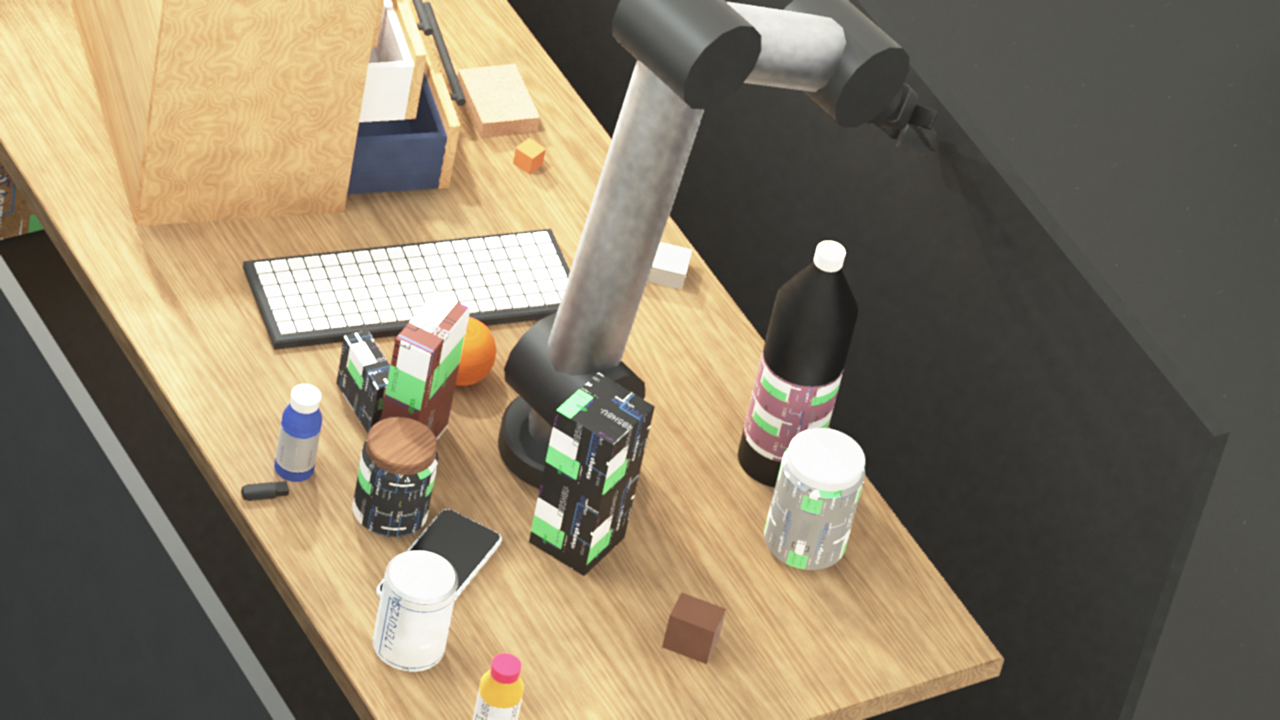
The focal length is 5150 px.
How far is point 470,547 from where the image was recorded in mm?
5388

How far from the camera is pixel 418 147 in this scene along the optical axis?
18.780 ft

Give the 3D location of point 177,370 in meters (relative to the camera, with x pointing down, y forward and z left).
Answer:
(0.011, 5.518, 0.496)

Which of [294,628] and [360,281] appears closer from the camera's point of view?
[360,281]

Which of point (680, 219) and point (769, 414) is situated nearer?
point (769, 414)

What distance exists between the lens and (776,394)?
17.885ft

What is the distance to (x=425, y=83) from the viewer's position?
5.782m

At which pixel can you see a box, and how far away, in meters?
[363,377], 5.471 meters

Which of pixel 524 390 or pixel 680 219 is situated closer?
pixel 524 390

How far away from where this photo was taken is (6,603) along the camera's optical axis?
5.510 metres

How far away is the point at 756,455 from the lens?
552.0cm

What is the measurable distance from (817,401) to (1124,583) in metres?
0.391

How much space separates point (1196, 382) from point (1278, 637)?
46.2 centimetres

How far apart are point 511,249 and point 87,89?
0.525 m

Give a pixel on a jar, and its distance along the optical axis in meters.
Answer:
[396, 477], 5.327 meters

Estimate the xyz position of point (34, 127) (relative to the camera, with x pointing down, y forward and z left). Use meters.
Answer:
(-0.260, 5.758, 0.677)

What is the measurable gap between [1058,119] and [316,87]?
191.1cm

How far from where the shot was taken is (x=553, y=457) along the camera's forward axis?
5324 millimetres

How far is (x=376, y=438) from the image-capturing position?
5.339 meters
